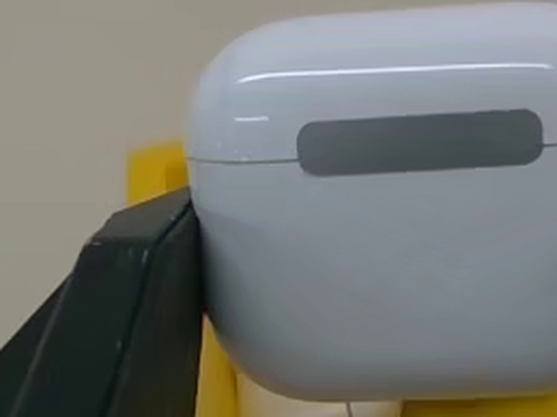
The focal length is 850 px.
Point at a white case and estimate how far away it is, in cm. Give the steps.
Location: (426, 183)
Edges: (418, 11), (428, 395)
Apparent size = sqrt((428 - 418)^2 + (395 - 11)^2) = 384 px
Actual size: about 4.1 cm
Distance from the camera = focal length * actual size / apparent size = 850 * 4.1 / 384 = 9.1 cm
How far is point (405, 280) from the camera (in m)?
0.086
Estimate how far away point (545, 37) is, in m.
0.086
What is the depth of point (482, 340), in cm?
8.6
